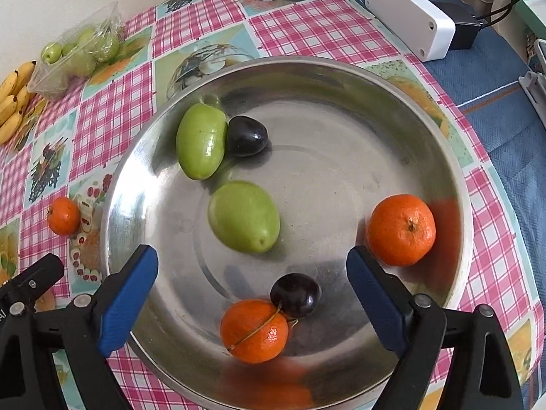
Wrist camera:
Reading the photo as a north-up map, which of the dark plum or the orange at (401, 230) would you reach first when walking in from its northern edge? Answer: The dark plum
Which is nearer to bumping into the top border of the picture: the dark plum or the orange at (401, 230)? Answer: The dark plum
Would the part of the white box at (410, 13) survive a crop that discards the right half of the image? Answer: No
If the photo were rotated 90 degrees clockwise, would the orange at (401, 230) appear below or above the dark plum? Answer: Below
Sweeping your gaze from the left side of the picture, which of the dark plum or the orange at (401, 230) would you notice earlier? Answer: The dark plum
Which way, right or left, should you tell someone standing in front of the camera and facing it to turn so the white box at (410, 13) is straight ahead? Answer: Left
